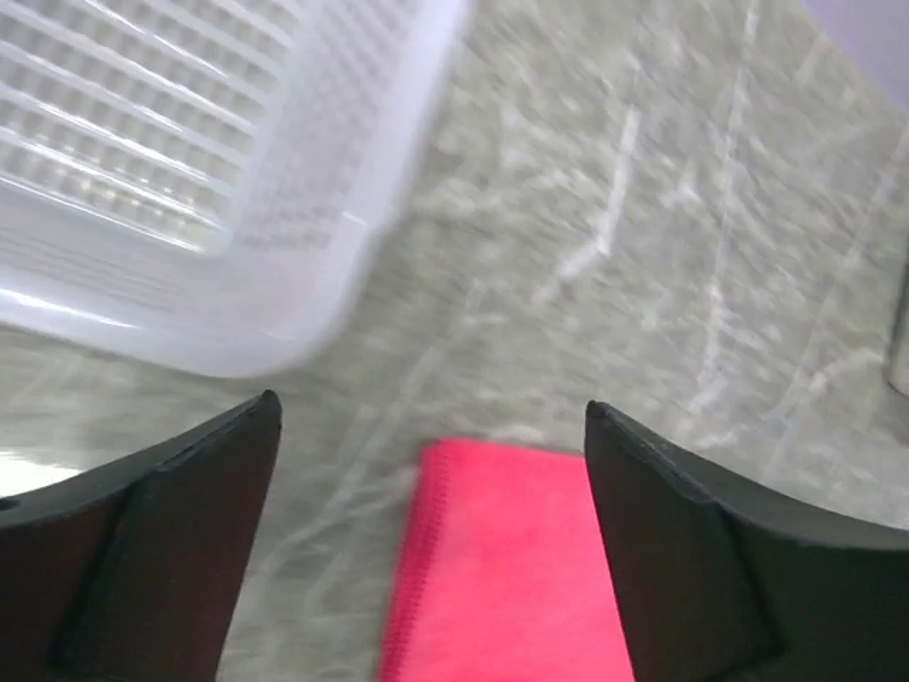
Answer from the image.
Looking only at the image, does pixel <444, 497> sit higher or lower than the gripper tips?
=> Pixel <444, 497> is lower in the image.
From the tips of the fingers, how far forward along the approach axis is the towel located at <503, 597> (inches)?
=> 0.5 in forward.
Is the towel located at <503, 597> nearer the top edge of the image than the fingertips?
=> No.
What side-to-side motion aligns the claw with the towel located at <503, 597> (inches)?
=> It's 1.4 in right.
